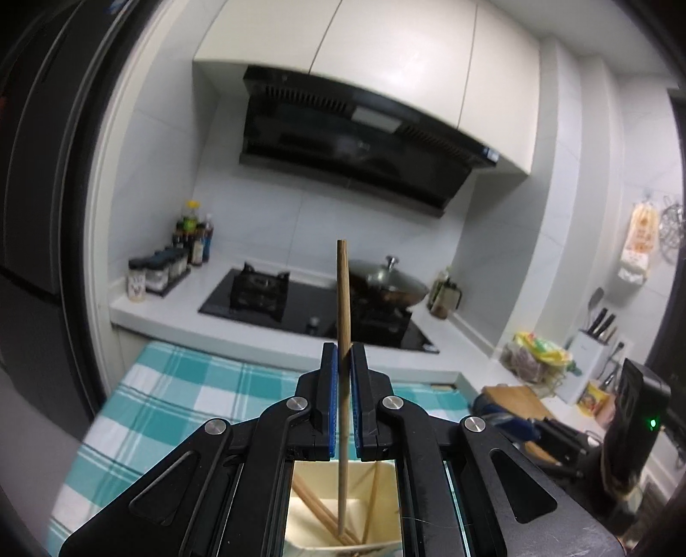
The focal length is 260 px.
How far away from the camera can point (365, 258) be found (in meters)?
1.189

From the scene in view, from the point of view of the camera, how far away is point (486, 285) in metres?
0.982

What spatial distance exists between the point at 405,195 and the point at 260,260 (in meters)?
0.677

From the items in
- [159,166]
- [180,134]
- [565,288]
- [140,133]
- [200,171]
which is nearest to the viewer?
[140,133]

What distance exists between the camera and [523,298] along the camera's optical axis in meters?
0.804

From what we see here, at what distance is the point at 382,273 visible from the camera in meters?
0.883

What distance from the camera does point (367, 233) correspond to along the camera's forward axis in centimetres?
115.2

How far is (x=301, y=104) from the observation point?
73.1 cm

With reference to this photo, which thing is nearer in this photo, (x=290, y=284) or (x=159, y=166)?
(x=159, y=166)

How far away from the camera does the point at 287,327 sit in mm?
721

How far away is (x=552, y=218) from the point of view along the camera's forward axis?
72.0 centimetres

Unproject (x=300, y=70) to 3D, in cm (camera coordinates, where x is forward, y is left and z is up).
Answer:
(57.2, 11.4, 61.3)

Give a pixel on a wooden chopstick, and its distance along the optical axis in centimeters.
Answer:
(343, 300), 14.6 centimeters

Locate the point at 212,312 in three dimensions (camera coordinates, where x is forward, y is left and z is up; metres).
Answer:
(0.661, 0.349, -0.077)

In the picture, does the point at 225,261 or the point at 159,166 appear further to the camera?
the point at 225,261

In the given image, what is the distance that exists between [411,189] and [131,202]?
100.4 cm

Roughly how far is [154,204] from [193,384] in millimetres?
575

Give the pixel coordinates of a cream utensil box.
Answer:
[303, 524]

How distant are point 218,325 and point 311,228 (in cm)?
62.7
